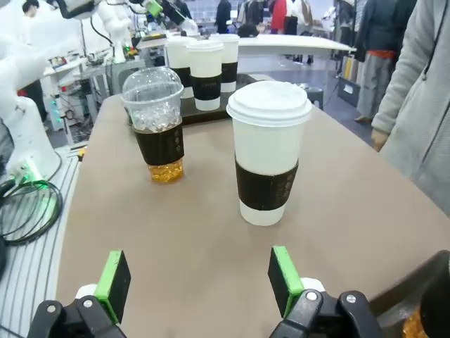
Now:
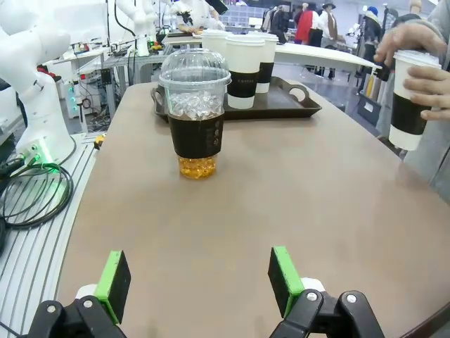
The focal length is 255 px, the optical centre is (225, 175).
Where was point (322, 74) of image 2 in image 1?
[300, 60]
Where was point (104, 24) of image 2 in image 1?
[79, 36]
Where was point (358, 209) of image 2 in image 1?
[316, 196]
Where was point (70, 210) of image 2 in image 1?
[62, 222]
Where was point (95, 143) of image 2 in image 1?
[79, 156]
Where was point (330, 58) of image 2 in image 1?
[303, 46]
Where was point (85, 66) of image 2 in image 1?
[65, 78]
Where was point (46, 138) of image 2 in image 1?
[33, 157]
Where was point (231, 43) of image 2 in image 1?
[191, 50]
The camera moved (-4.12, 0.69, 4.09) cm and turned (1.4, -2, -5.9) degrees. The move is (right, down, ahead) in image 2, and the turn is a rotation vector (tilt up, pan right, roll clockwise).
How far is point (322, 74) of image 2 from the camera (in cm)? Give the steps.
Same point in image 1: (300, 60)
Lens distortion: too large to triangulate
Estimated depth ≈ 507.2 cm
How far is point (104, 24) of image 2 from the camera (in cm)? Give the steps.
Same point in image 1: (79, 36)
Lens distortion: too large to triangulate
Estimated depth ≈ 192.9 cm
